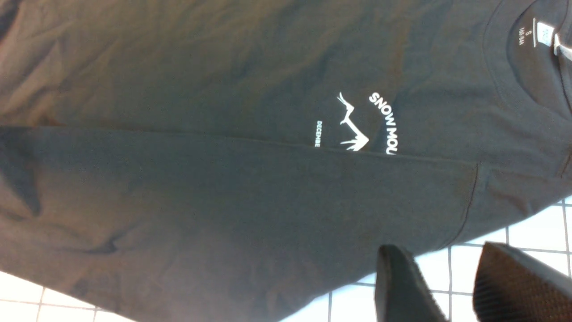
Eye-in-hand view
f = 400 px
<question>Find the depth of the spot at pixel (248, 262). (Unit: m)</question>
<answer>0.334 m</answer>
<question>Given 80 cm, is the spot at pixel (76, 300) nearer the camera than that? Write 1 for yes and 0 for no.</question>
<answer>1</answer>
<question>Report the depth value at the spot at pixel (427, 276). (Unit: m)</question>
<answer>0.329 m</answer>
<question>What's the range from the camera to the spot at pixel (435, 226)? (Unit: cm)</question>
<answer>33.7 cm</answer>
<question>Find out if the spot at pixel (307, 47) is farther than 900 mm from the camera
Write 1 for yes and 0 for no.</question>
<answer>0</answer>
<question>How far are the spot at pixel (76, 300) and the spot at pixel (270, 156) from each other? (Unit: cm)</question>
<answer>19.8 cm</answer>
